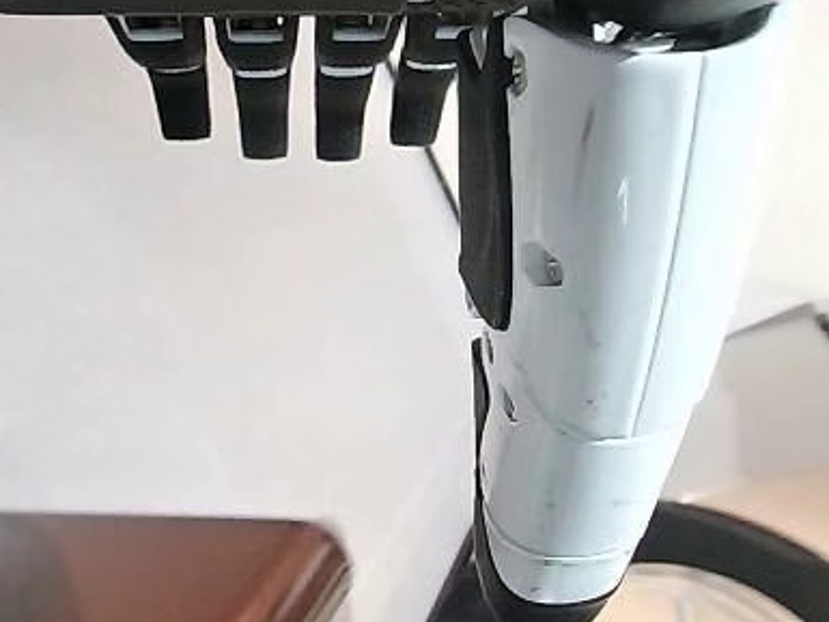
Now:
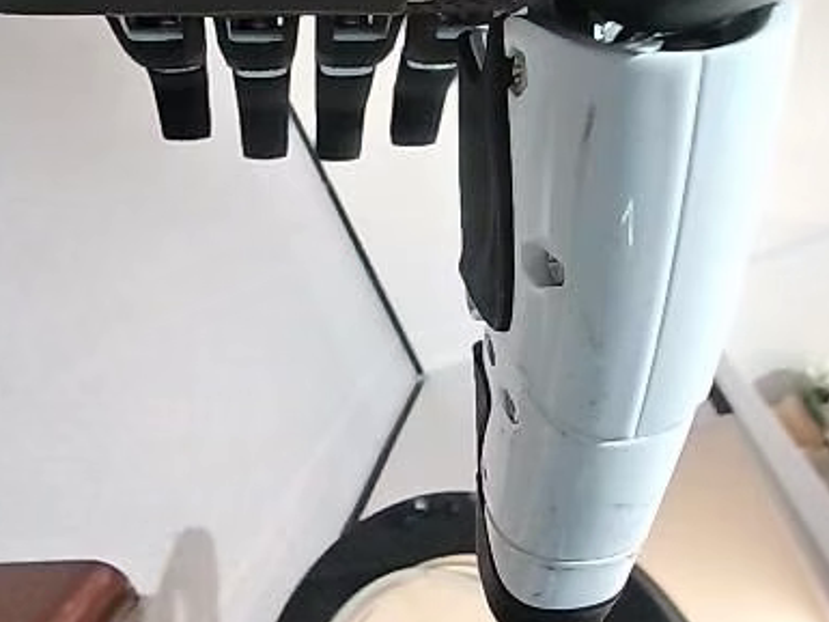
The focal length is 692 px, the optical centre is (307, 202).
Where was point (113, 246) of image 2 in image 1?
[252, 230]
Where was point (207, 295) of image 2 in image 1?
[337, 286]
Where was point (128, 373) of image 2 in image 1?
[266, 355]
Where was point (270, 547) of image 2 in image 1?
[397, 544]
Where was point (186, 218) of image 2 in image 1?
[316, 208]
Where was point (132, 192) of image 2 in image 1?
[268, 179]
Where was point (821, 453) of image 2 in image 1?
out of view
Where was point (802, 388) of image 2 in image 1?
out of view
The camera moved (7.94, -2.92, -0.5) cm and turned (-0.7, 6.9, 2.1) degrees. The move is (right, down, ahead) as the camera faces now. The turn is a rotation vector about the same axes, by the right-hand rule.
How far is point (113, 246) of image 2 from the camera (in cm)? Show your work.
In image 1: (252, 230)
Lens distortion: small
With the camera's turn undone = (252, 230) rotated by (0.7, -6.9, -2.1) degrees = (168, 226)
Parallax in x = 168 − 113 = 55 px
Pixels from centre = 168 − 307 = -139 px
Depth = (focal length × move right − pixels from centre × move ahead) ÷ parallax = (692 × 7.94 − (-139) × (-0.5)) ÷ 55 = (5494.48 − 69.5) ÷ 55 = 5424.98 ÷ 55 = 98.6 cm
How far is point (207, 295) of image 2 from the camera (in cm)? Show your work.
In image 1: (337, 286)
Lens distortion: small
With the camera's turn undone = (337, 286) rotated by (0.7, -6.9, -2.1) degrees = (256, 278)
Parallax in x = 256 − 207 = 49 px
Pixels from centre = 256 − 307 = -51 px
Depth = (focal length × move right − pixels from centre × move ahead) ÷ parallax = (692 × 7.94 − (-51) × (-0.5)) ÷ 49 = (5494.48 − 25.5) ÷ 49 = 5468.98 ÷ 49 = 111.6 cm
